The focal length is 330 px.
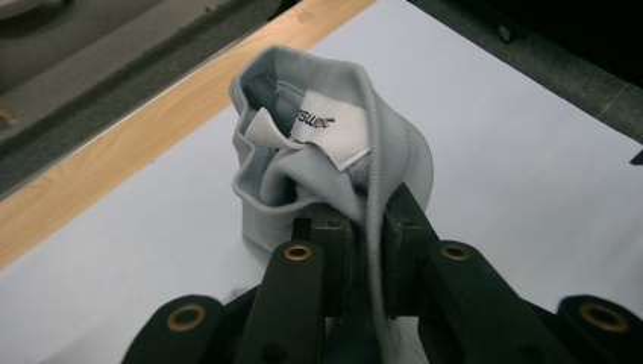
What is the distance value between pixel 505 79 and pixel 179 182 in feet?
1.363

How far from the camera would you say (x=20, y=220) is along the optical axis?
376mm

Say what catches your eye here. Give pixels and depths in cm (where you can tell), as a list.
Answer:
- grey garment (334, 173): 9.2 cm
- drawstring cord (375, 188)
- white label (329, 125): 9.8 cm

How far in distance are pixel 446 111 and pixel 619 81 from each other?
1.223 m

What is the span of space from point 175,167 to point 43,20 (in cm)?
164.7

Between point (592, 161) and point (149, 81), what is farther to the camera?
point (149, 81)

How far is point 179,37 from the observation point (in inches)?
53.69

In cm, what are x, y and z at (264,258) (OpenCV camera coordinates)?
(-5.5, 7.7, 32.8)

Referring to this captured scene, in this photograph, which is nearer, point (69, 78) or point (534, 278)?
point (534, 278)

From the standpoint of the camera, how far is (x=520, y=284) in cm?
30.6

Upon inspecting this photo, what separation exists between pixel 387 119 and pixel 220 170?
12.14 inches

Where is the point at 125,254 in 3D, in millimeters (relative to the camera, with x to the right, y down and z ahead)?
(-200, 75, 335)

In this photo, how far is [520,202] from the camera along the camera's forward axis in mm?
341

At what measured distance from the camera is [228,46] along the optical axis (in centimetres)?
132.8

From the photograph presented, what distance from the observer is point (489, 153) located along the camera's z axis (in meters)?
0.367

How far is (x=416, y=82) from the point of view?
415 millimetres

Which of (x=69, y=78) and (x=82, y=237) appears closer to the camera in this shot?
(x=82, y=237)

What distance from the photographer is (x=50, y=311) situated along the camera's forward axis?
313mm
